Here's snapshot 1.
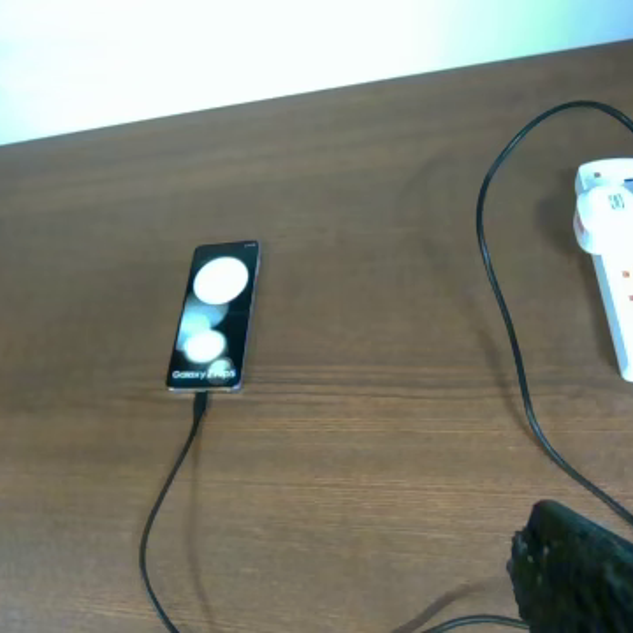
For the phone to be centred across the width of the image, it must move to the right.
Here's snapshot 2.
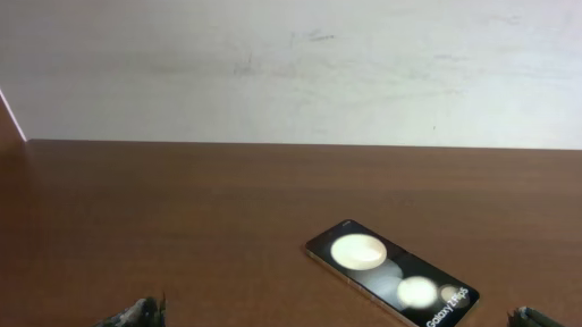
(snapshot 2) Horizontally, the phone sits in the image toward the right.
